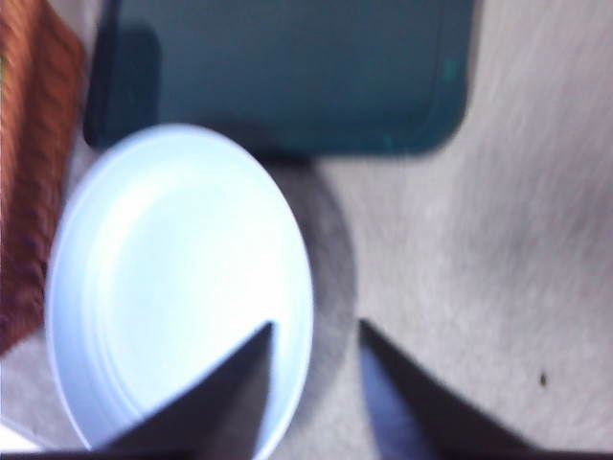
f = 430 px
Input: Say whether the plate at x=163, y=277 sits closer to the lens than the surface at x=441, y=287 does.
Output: nope
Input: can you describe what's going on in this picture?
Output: a pale, round dish sits on a greyish surface, with a dark tray-like object behind it and something reddish-brown and textured along the left edge. two dark, blurry gripper fingers reach in from the bottom, around the dish's rim.
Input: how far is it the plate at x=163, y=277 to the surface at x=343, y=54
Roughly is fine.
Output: 167 mm
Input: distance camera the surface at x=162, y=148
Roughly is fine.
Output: 250 mm
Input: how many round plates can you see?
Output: there's just one round plate.
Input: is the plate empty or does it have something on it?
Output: it's empty
